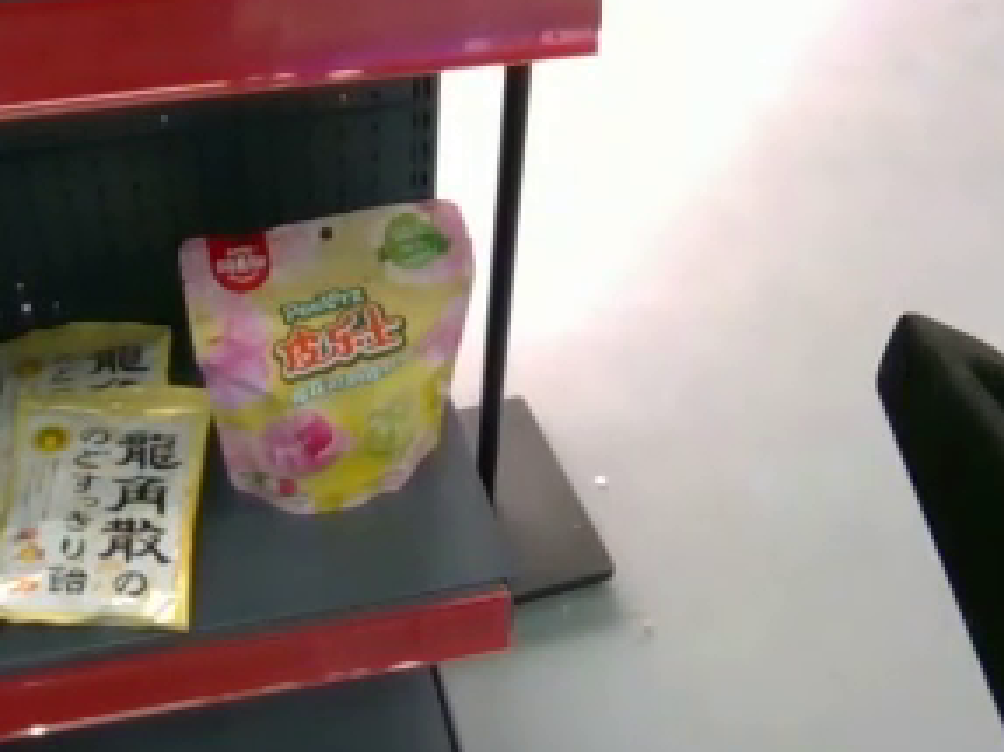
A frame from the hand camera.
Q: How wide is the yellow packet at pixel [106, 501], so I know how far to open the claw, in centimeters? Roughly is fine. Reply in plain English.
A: A grasp on the yellow packet at pixel [106, 501] requires a jaw opening of about 12 cm.
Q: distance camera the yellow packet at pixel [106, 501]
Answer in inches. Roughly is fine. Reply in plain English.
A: The yellow packet at pixel [106, 501] has a depth from the camera of 30 in.
